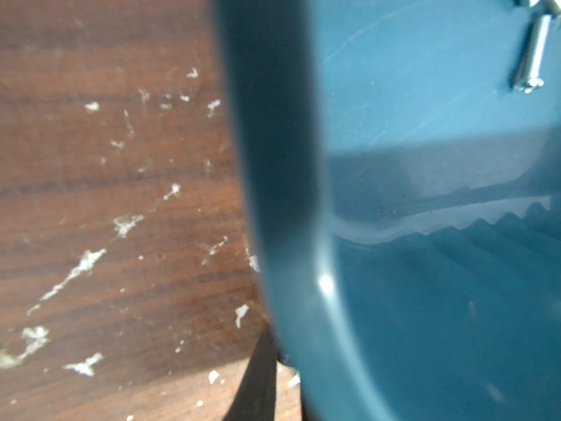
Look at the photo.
[request] In this picture, how far from the camera is the spot at pixel (56,319), in cm? Digits only.
[reply] 7.9
[request] In this picture, how far from the camera is the spot at pixel (69,338), in cm? Digits only.
[reply] 8.1
[request] In this picture, how far from the camera is the spot at pixel (114,241), in cm? Digits only.
[reply] 7.6
[request] In this picture, how far from the camera is the spot at pixel (60,219), in cm? Digits only.
[reply] 7.2
[request] In this picture, how far from the camera is the spot at pixel (155,198), in cm? Digits only.
[reply] 7.5
[request] In this picture, how far from the camera is the spot at pixel (105,143), in cm? Digits only.
[reply] 6.9
